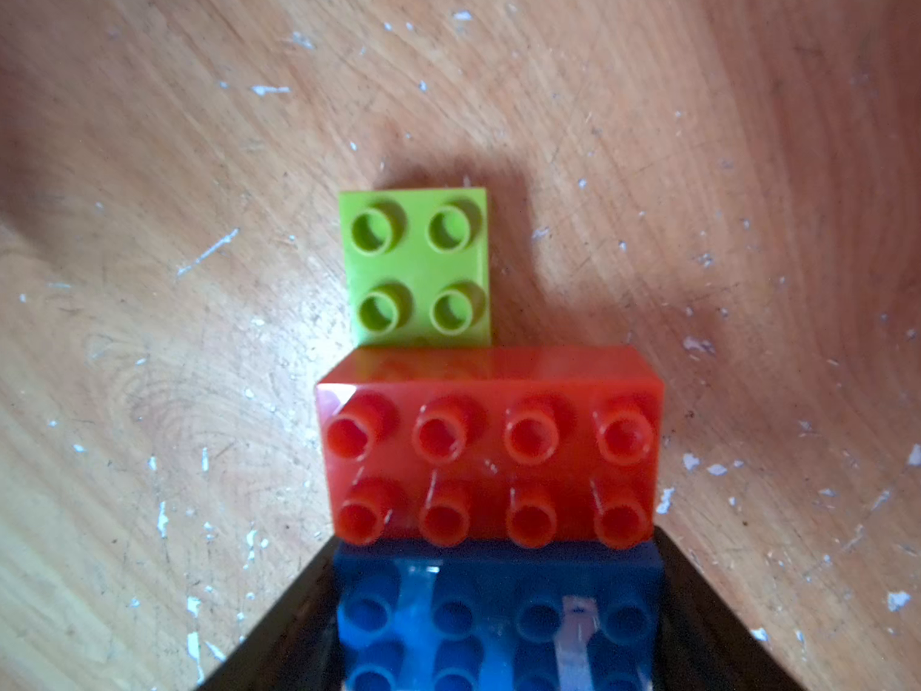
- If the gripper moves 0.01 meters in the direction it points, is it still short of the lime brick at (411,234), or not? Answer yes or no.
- yes
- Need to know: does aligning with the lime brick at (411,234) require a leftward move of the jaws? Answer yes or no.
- yes
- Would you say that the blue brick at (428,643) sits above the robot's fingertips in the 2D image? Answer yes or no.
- No.
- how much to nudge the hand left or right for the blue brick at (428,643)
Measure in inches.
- Estimate: 0.5 inches left.
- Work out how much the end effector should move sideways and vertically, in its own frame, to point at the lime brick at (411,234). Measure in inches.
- It's 0.8 inches left and 2.5 inches up in the gripper's frame.
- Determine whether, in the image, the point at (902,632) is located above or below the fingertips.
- The point at (902,632) appears below the fingertips in the image.
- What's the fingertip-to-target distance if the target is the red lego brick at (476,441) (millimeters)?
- Around 37 millimeters, I'd say.
